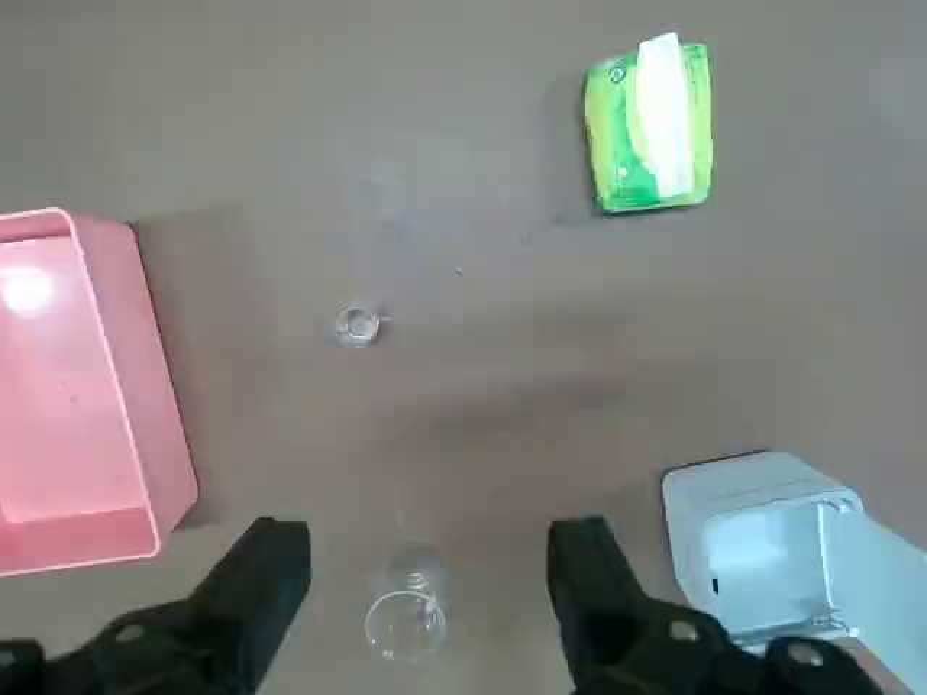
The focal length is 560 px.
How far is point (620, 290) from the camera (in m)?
0.574
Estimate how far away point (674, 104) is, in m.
0.467
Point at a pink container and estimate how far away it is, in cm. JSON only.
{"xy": [97, 484], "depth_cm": 61.2}
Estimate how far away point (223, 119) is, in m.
0.542
